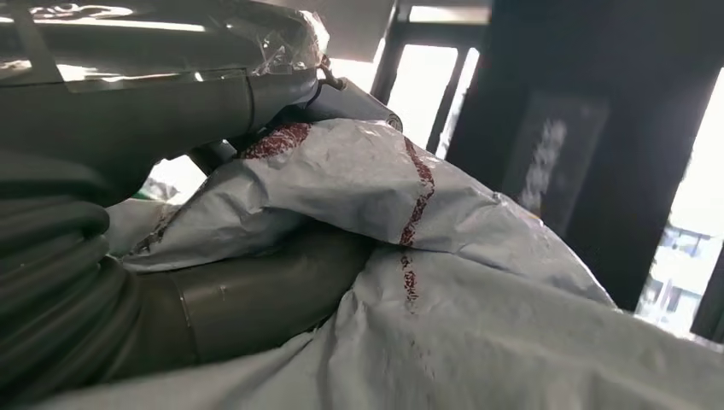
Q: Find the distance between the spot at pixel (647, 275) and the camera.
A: 232 mm
